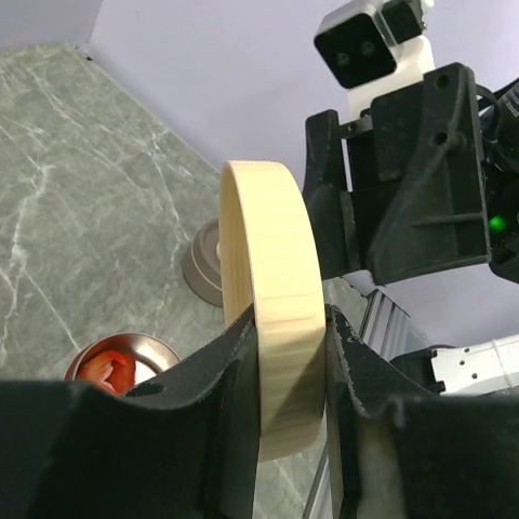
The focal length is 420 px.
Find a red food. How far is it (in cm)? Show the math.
Position in the image: (110, 368)
Endpoints: (90, 360), (134, 379)
Size in the image = sqrt((134 - 90)**2 + (379 - 360)**2) = 48 px
True size ~ 4.6 cm
Distance from the camera = focal length * true size / size in the image = 420 * 4.6 / 48 = 40.2 cm
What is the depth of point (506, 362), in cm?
49.8
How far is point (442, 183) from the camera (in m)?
0.21
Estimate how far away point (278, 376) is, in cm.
11.9
